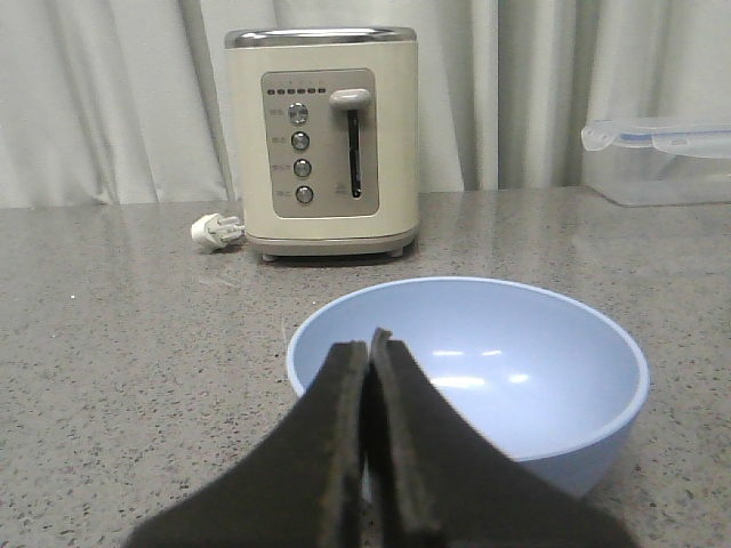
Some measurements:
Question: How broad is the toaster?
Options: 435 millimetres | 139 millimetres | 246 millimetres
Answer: 139 millimetres

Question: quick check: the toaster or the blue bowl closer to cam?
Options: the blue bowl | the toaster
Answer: the blue bowl

